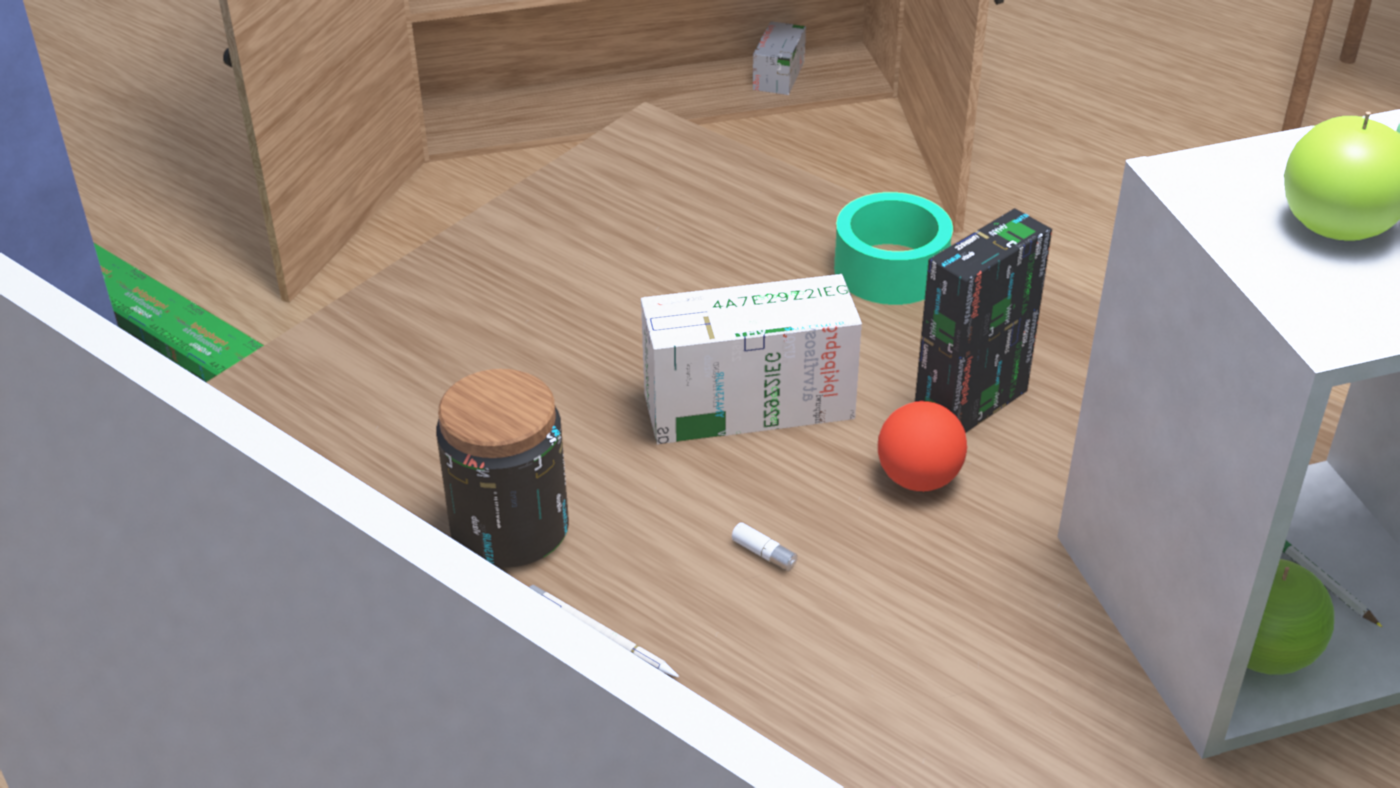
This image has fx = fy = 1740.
- depth reading for the battery located at 764,547: 4.1 feet.
- length estimate for the box located at 750,358: 0.5 feet.
- the box located at 750,358 width across: 0.4 feet.
